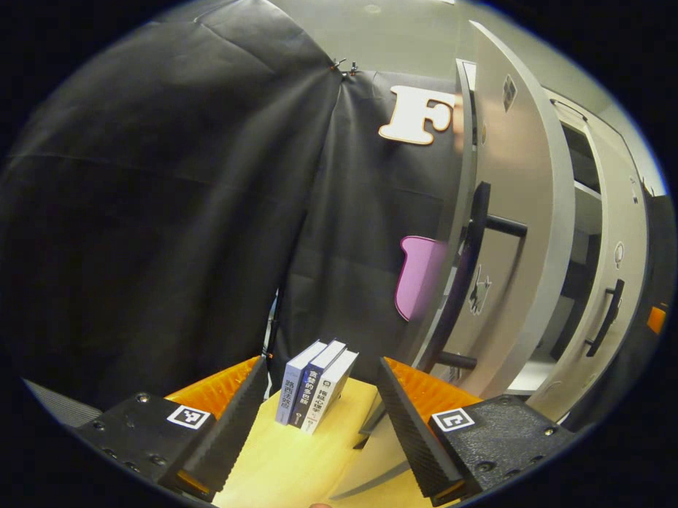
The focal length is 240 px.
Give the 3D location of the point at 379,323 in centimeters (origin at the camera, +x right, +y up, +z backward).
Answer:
(12.1, -23.2, -65.6)

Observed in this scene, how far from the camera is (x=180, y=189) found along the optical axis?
31.7 centimetres

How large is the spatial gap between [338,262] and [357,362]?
37.1cm

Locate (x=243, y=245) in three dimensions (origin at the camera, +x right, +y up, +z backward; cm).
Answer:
(-21.4, 2.1, -49.1)

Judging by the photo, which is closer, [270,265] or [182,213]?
[182,213]

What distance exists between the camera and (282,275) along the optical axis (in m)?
0.660

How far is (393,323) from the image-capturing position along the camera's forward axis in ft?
2.116

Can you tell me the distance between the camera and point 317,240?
2.247 feet

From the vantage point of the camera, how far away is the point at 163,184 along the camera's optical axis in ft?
0.927

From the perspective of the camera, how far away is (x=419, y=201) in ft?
2.013

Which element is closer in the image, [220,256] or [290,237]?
[220,256]

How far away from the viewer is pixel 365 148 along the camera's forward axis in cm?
68.2

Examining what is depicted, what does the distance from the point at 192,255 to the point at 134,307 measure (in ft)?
0.517

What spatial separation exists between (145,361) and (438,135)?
0.984m

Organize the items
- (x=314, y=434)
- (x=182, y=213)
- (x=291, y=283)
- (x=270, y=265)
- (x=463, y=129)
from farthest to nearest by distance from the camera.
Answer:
(x=291, y=283), (x=270, y=265), (x=314, y=434), (x=182, y=213), (x=463, y=129)

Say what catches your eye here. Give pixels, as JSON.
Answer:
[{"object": "black bar handle", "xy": [502, 224]}, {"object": "yellow wooden tabletop", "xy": [290, 468]}]

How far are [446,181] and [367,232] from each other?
0.289 m

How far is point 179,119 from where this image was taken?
0.261 m
